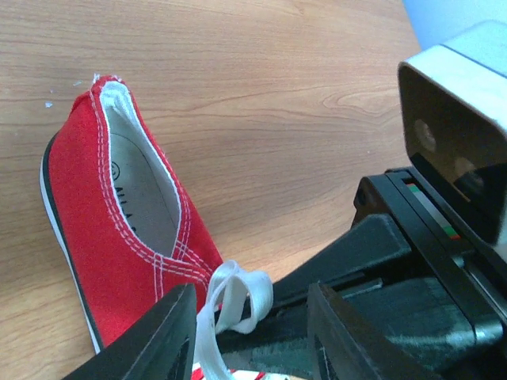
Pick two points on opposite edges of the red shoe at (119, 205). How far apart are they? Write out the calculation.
Actual span: about 6.9 cm
Edges: (55, 232), (177, 181)
Apparent span = sqrt((177 - 55)^2 + (232 - 181)^2) = 132 px
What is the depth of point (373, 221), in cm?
11.5
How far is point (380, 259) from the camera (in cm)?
10.5
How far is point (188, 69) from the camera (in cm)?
25.2
